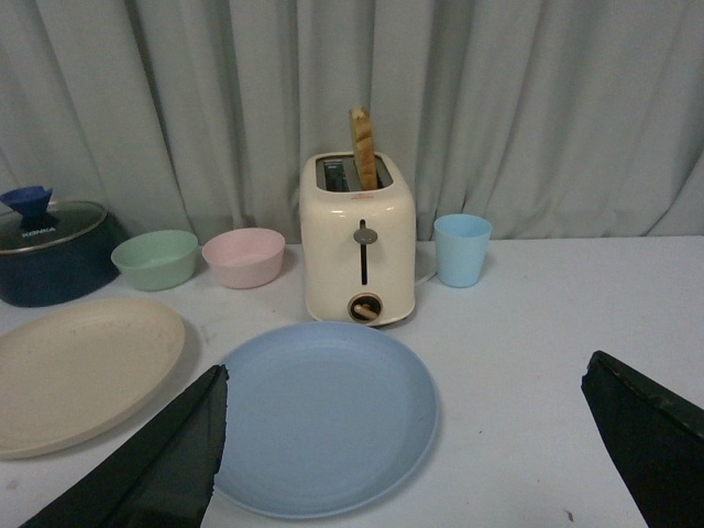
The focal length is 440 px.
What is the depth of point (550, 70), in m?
0.570
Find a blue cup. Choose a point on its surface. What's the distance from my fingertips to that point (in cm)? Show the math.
Where the fingertips would meet: pixel (386, 367), depth ~ 10.0 cm
Blue cup: pixel (462, 249), depth ~ 57.0 cm
Forward = object depth - fingertip depth = 57.0 - 10.0 = 47.0 cm
Right of the fingertips ~ 13.5 cm
Down from the fingertips ~ -4.9 cm
Straight-line distance = sqrt(forward**2 + right**2 + down**2) = sqrt(47.0**2 + 13.5**2 + (-4.9)**2) = 49.1 cm
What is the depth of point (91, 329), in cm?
53.1
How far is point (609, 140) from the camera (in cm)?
62.4
